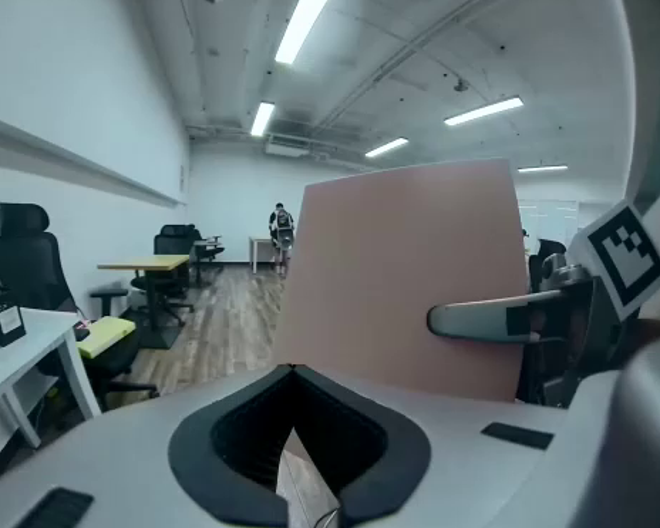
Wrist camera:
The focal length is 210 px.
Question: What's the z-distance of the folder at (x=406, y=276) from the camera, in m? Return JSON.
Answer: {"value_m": 0.190}

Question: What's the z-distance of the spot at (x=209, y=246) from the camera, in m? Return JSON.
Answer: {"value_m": 4.095}

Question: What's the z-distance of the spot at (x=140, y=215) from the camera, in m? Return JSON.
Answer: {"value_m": 1.996}

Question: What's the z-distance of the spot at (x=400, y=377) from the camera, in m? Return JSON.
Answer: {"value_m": 0.170}

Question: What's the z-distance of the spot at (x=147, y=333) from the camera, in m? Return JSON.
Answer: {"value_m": 1.470}

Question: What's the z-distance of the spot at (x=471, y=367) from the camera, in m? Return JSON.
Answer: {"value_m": 0.148}

